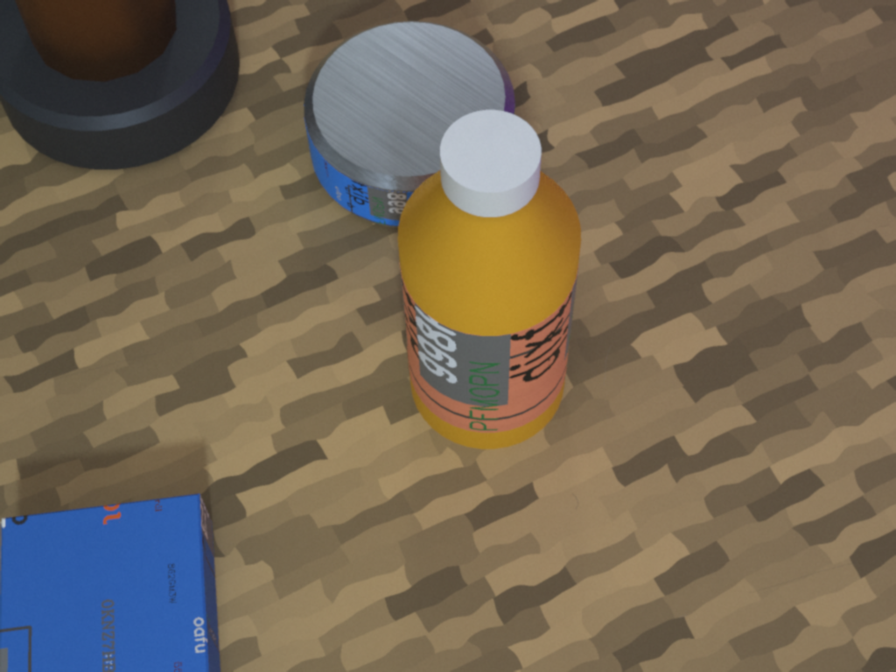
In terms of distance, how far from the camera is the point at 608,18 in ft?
2.136

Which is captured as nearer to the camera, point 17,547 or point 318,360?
point 17,547

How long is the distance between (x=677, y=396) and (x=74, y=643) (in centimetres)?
23.7

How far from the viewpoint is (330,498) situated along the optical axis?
0.545 m

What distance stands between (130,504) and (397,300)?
0.447 feet

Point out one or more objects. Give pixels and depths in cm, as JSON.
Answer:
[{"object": "can", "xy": [395, 110], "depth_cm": 58.6}]

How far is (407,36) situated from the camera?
1.980 feet

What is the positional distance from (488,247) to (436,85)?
0.161 m

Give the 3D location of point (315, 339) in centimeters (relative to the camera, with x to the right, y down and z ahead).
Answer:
(-5.2, 0.1, 57.7)

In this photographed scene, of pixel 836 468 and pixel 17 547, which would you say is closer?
pixel 17 547

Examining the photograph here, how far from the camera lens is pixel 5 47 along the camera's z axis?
60.4 centimetres

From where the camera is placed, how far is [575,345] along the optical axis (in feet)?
1.881

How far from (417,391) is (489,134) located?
135 millimetres

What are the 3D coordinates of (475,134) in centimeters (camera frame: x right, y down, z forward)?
(0.8, -6.0, 43.9)

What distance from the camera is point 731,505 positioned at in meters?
0.540

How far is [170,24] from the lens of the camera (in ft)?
1.968

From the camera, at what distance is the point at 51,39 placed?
577mm

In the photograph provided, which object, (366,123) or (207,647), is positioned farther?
(366,123)
